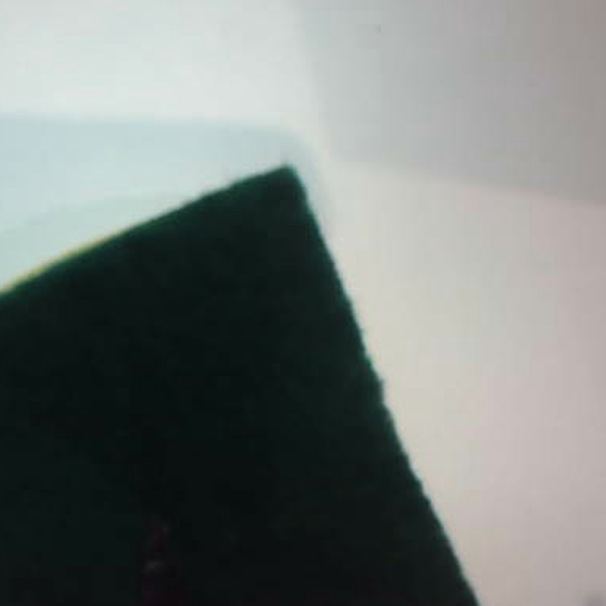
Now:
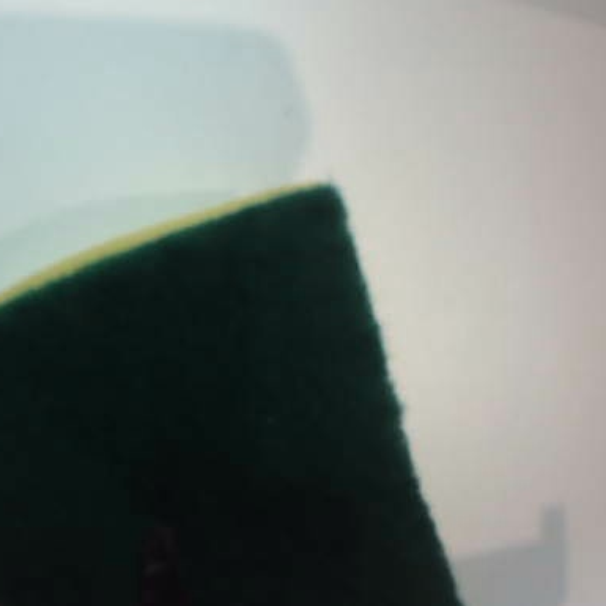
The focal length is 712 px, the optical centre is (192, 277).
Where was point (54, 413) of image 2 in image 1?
moved
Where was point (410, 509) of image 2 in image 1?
on the gripper
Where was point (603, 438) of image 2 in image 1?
out of view
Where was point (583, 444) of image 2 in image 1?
out of view
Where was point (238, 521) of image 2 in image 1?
moved
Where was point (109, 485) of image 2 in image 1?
moved
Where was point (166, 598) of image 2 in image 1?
on the gripper
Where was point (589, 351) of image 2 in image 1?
out of view
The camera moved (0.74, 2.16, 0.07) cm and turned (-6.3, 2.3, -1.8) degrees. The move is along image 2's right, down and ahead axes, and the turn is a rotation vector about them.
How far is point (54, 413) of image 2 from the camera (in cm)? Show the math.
Match in image 1: it moved, so can't triangulate
Estimated depth ≈ 8.4 cm
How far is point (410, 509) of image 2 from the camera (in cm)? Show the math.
Match in image 1: it moves with the camera, so can't triangulate
Estimated depth ≈ 10.6 cm
